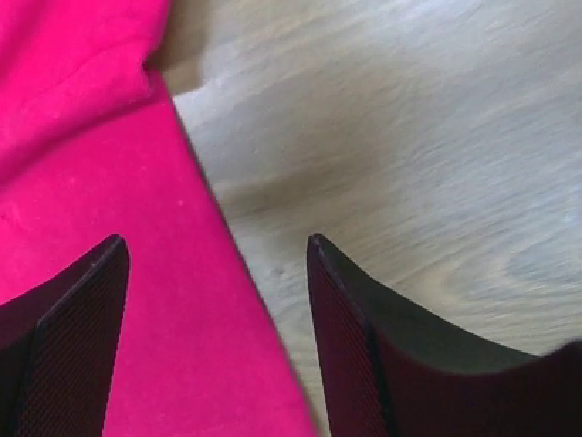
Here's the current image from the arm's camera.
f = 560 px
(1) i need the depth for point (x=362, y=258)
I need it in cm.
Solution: 19.3 cm
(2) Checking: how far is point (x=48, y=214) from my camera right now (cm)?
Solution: 20.2 cm
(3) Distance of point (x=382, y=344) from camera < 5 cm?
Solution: Nope
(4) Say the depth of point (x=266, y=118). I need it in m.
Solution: 0.184 m
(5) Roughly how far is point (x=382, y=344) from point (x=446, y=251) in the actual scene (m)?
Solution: 0.115 m
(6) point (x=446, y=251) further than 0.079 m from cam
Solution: Yep
